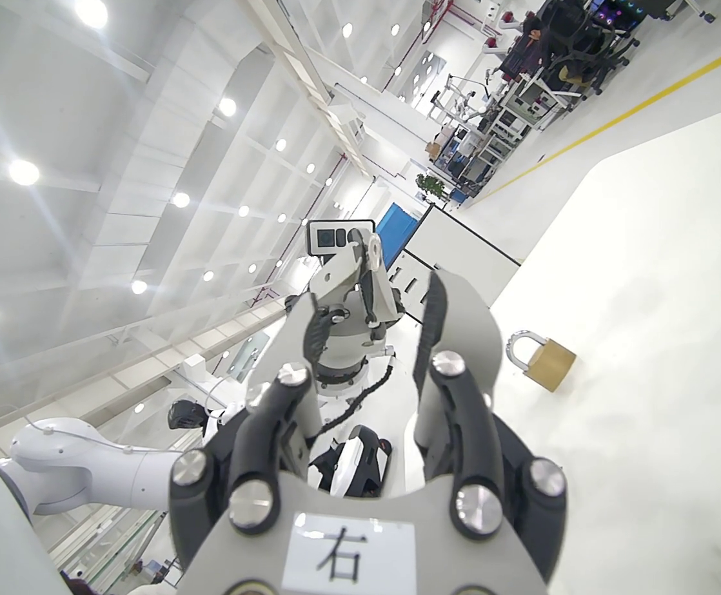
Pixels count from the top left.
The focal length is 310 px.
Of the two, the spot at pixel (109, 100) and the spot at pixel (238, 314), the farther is the spot at pixel (238, 314).
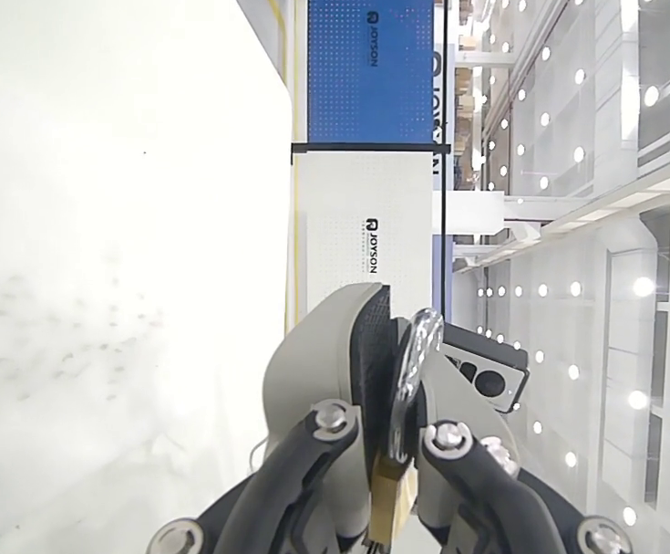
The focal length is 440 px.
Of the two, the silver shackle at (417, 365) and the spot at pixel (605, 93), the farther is the spot at pixel (605, 93).
